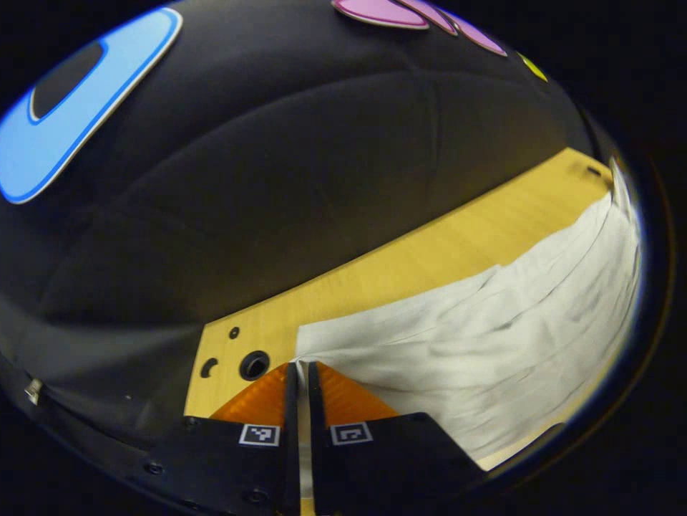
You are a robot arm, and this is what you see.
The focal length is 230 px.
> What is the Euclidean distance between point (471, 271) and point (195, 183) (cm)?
33.4 cm
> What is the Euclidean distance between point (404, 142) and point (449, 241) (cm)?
18.2 cm
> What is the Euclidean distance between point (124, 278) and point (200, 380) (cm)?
22.6 cm
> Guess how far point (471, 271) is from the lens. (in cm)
26.8 cm
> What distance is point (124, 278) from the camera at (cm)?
20.0 cm
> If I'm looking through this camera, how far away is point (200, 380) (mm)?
274 mm
